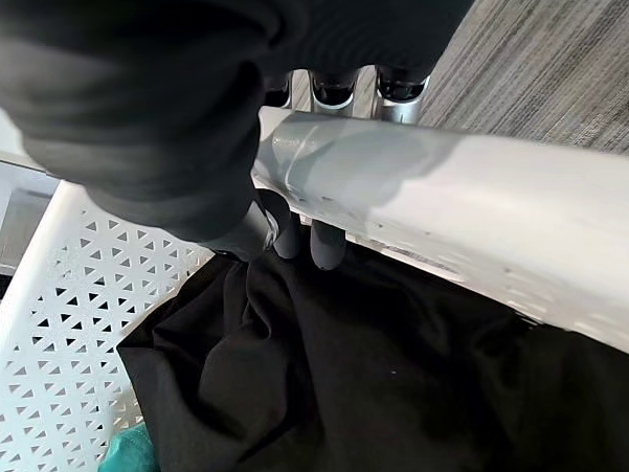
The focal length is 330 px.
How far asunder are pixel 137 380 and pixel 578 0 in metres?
0.948

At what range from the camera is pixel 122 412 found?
20.6 cm

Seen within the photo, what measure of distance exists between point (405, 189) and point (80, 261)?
0.544 ft

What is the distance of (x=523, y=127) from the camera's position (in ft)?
2.307

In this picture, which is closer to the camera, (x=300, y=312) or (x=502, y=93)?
(x=300, y=312)

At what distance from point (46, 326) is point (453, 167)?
0.638ft

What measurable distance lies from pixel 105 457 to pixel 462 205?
25.3 cm

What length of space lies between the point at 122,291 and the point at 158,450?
0.087 m

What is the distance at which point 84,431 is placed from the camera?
0.190m

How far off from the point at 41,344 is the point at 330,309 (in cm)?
14.7

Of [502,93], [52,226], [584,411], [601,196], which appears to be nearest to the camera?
[601,196]

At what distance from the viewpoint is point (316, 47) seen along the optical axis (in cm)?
6.2

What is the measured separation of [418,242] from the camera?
0.289ft

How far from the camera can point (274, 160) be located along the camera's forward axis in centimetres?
10.5

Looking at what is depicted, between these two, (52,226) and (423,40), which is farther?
(52,226)

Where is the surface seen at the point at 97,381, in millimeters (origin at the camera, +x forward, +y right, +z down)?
(189, -129, 87)

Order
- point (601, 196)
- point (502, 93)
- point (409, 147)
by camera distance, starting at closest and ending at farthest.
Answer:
point (601, 196) → point (409, 147) → point (502, 93)

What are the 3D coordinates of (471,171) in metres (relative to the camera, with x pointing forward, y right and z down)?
(0.070, 0.032, -0.013)

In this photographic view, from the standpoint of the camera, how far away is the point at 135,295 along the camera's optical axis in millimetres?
194

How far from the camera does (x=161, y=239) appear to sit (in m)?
0.197

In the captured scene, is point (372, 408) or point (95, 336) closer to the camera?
point (372, 408)

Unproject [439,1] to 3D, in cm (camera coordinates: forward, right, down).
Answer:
(6.0, 2.1, -4.1)

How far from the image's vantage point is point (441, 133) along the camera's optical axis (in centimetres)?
7.6
